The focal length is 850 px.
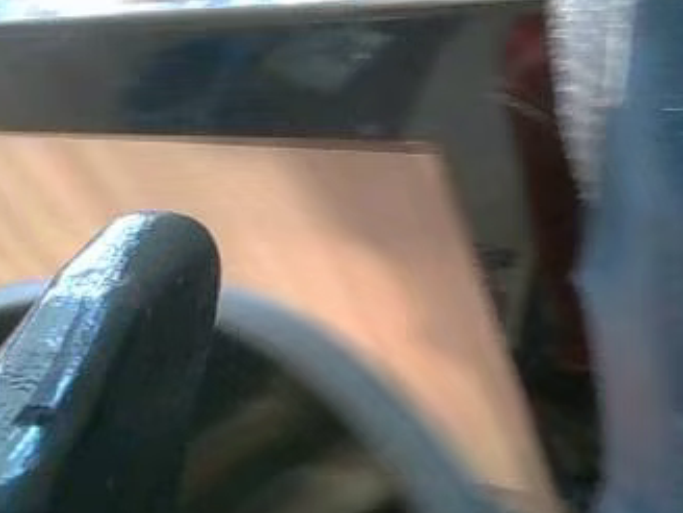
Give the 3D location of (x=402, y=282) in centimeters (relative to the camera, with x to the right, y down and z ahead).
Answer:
(4.5, 1.8, 61.4)

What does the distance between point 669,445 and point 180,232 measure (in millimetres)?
357

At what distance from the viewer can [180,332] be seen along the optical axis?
8.8cm

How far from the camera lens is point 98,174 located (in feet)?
2.188

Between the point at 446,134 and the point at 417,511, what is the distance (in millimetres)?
346

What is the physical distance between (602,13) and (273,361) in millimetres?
179

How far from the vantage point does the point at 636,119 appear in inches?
11.29

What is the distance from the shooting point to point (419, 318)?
642 millimetres

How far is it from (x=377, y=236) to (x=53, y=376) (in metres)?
0.518

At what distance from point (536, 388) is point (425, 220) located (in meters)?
0.194

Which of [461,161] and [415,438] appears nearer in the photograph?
[415,438]

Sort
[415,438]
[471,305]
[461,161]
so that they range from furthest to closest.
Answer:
[471,305] > [461,161] > [415,438]

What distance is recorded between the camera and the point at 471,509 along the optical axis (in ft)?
0.433

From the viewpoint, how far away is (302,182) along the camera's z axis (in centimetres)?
56.6

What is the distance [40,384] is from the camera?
0.068 meters

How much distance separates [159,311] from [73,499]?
0.020m

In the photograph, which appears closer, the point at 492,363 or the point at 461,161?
the point at 461,161

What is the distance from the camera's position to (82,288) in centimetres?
7.9

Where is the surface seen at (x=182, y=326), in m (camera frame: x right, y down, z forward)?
(-0.016, 0.007, 0.088)

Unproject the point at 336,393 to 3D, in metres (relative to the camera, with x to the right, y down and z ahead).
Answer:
(-0.001, 0.025, 0.164)

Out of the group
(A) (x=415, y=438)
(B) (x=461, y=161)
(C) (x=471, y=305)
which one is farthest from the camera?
(C) (x=471, y=305)

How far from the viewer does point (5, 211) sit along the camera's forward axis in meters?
0.785

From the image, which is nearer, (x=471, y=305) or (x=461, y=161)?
(x=461, y=161)
